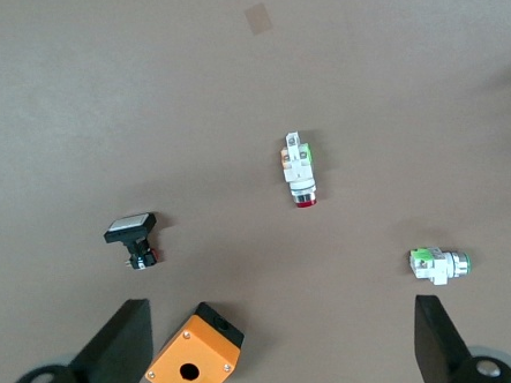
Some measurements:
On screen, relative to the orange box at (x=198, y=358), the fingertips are higher.
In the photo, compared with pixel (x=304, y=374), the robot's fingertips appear higher.
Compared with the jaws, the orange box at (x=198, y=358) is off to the left.
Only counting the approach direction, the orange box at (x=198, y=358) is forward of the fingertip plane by 31 cm.
